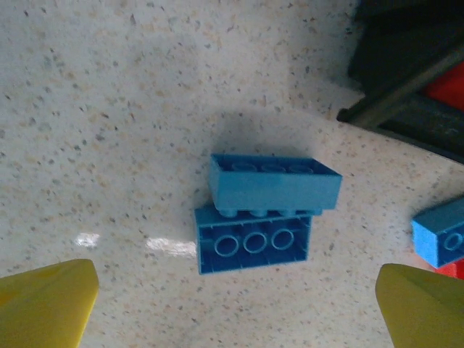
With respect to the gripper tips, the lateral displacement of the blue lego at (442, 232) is 133 mm right.
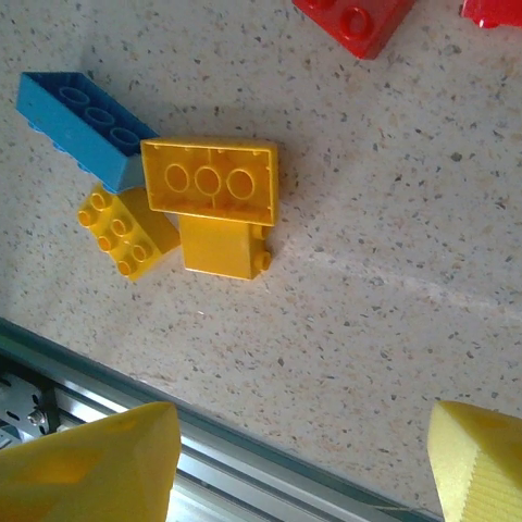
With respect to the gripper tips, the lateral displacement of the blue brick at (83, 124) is 94 mm left.
